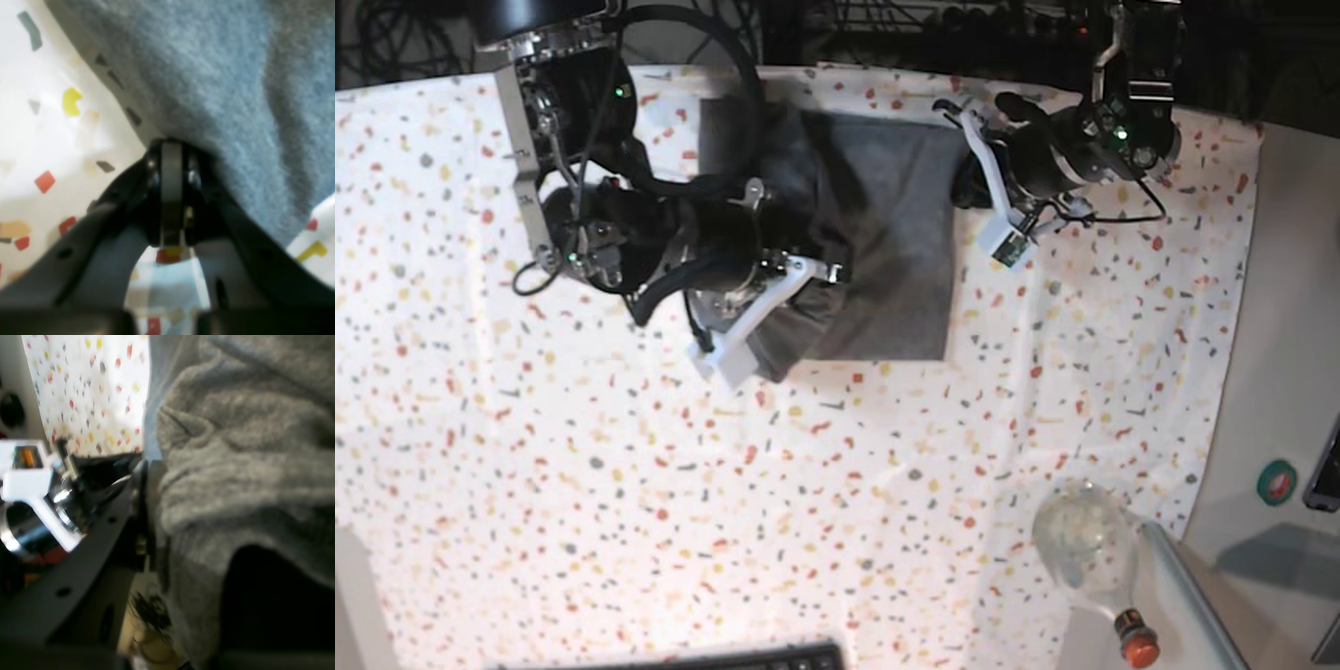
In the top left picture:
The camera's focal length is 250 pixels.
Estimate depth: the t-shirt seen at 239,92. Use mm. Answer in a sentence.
The camera is separated from the t-shirt seen at 239,92 by 108mm.
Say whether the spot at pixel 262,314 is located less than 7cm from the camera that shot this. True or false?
True
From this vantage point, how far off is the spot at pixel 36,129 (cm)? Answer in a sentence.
The distance from the camera to the spot at pixel 36,129 is 10.7cm.
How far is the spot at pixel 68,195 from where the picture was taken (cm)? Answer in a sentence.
The z-distance from the camera to the spot at pixel 68,195 is 11.2cm.
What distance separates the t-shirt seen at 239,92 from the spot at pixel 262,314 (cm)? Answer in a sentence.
As the crow flies, the t-shirt seen at 239,92 to the spot at pixel 262,314 is 9.0cm.
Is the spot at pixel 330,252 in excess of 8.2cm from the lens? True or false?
True
